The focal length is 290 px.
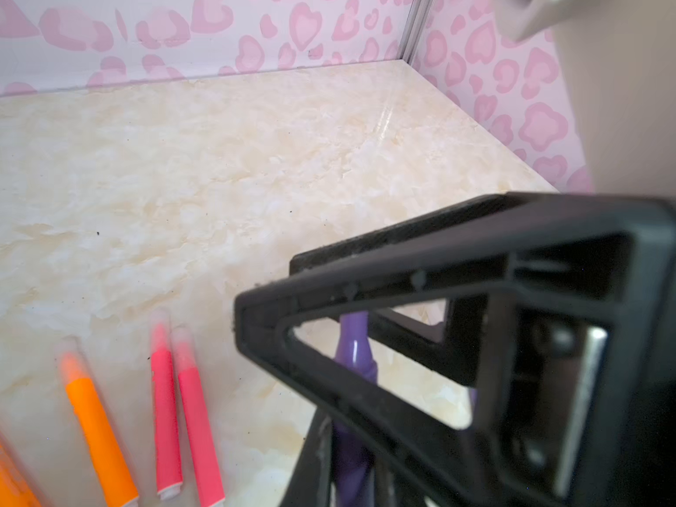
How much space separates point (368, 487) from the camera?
0.208 feet

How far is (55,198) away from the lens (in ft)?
1.08

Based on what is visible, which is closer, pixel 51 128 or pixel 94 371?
pixel 94 371

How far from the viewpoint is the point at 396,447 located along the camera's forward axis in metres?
0.07

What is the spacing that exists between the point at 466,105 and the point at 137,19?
649 mm

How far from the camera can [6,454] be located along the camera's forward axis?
20.7 centimetres

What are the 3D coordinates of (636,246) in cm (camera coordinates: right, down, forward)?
(4.0, -0.1, 3.8)

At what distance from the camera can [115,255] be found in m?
0.31

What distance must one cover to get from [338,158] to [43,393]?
1.311 feet

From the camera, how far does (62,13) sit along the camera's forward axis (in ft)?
1.31

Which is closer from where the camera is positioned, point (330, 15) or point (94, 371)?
point (94, 371)

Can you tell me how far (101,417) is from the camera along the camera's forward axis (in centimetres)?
22.5

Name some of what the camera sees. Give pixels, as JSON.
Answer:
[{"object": "clear pen cap", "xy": [160, 322]}, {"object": "purple pen", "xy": [353, 351]}]

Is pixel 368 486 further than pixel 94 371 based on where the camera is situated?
No

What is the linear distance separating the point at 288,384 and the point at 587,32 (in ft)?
0.33

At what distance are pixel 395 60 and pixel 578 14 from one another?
771mm

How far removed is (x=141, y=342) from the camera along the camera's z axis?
0.27 m

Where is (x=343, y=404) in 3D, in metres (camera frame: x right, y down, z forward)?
(0.002, 0.034, 0.071)
